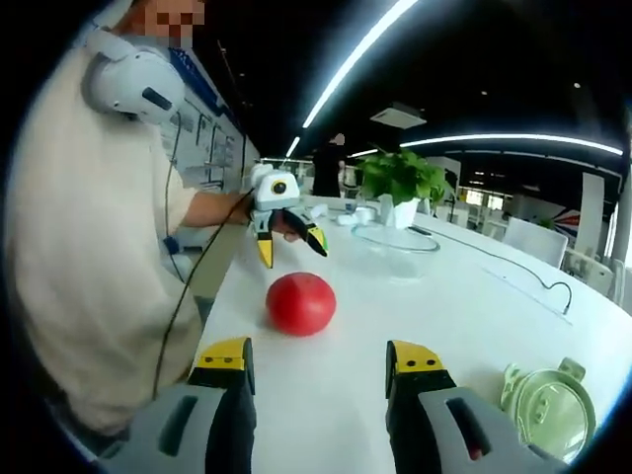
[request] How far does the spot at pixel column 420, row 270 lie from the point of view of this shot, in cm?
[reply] 31.8 centimeters
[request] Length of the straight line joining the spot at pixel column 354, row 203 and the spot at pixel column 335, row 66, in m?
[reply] 2.940 meters
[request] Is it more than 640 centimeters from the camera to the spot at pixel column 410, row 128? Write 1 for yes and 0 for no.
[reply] 0
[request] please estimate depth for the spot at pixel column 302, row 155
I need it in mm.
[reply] 5858 millimeters
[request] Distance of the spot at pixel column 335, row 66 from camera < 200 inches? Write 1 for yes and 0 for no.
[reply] 1
